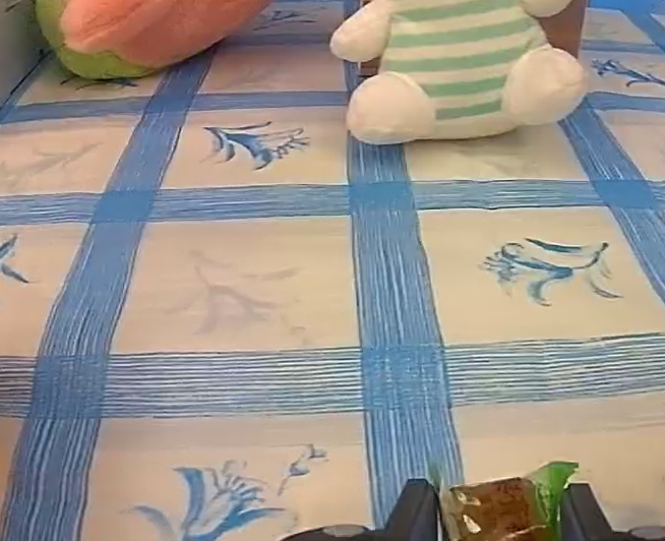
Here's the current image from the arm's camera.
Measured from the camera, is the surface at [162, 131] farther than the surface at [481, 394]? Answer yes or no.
Yes

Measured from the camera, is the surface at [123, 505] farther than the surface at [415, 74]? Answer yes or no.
No

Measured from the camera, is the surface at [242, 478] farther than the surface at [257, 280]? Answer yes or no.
No

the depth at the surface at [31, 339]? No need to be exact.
275 millimetres

